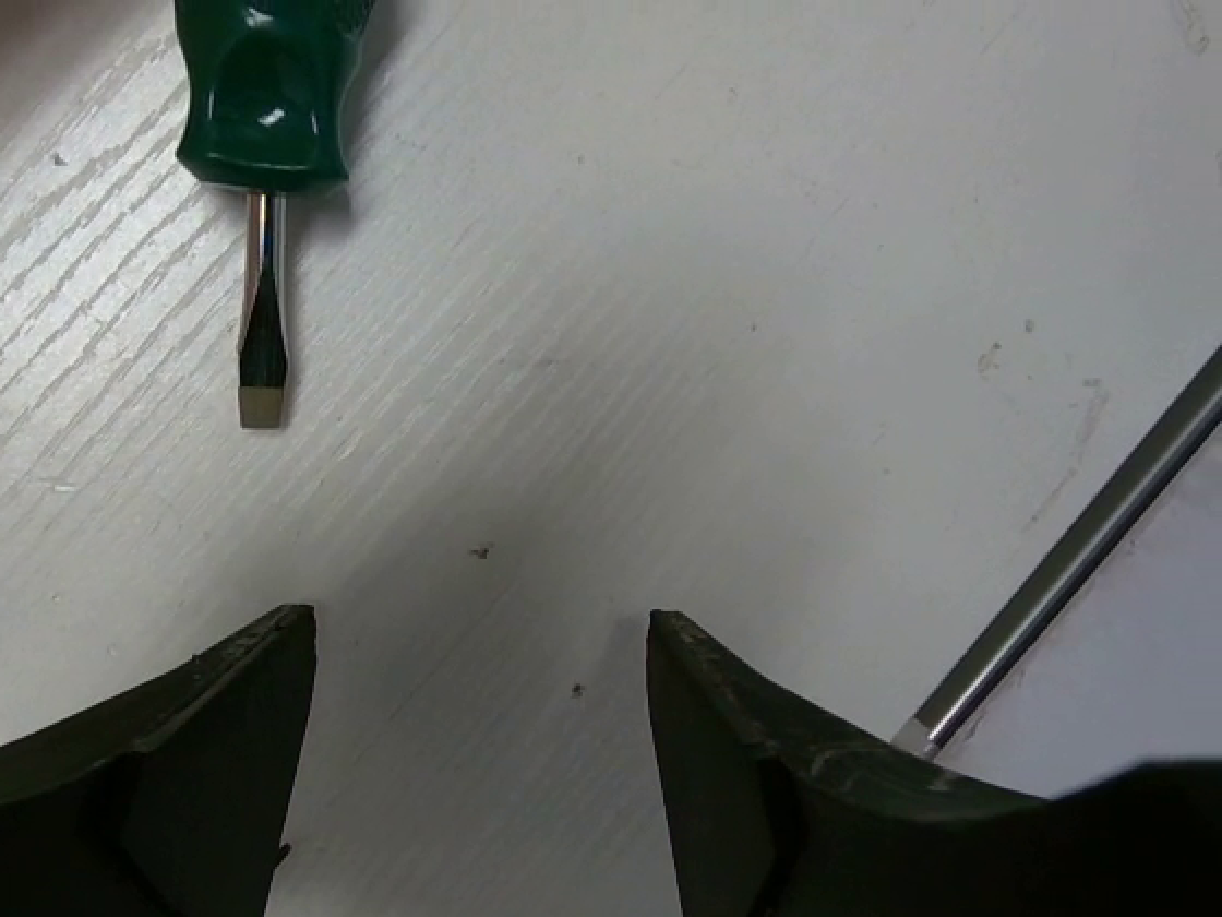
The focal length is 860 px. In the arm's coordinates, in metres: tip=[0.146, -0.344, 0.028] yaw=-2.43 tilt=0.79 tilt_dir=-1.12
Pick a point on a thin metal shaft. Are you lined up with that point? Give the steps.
Thin metal shaft: at (265, 361)
Going straight down, the gripper lands at: (462, 612)
Gap right in the image ≈ -0.034 m
Gap up in the image ≈ 0.045 m
Image right, in the arm's axes = (cos(yaw), sin(yaw)) = (cos(-2.43), sin(-2.43)) = (-0.757, -0.653)
Image up, in the arm's axes = (-sin(yaw), cos(yaw)) = (0.653, -0.757)
Move = gap right × image right + gap up × image up = -0.034 × (-0.757, -0.653) + 0.045 × (0.653, -0.757) = (0.055, -0.012) m
Target = tip + move = (0.146, -0.344) + (0.055, -0.012) = (0.201, -0.356) m
Length of the move = √(0.055² + (-0.012)²) = 0.056 m
Lined up (within 0.02 m)? 0.056 ≥ 0.02, so no
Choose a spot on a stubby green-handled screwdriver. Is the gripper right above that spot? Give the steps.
Stubby green-handled screwdriver: at (273, 64)
Going straight down, the gripper lands at: (462, 612)
Gap right in the image ≈ -0.031 m
Gap up in the image ≈ 0.085 m
Image right, in the arm's axes = (cos(yaw), sin(yaw)) = (cos(-2.43), sin(-2.43)) = (-0.757, -0.653)
Image up, in the arm's axes = (-sin(yaw), cos(yaw)) = (0.653, -0.757)
Move = gap right × image right + gap up × image up = -0.031 × (-0.757, -0.653) + 0.085 × (0.653, -0.757) = (0.079, -0.044) m
Target = tip + move = (0.146, -0.344) + (0.079, -0.044) = (0.225, -0.388) m
Length of the move = √(0.079² + (-0.044)²) = 0.090 m
Lined up (within 0.02 m)? 0.090 ≥ 0.02, so no
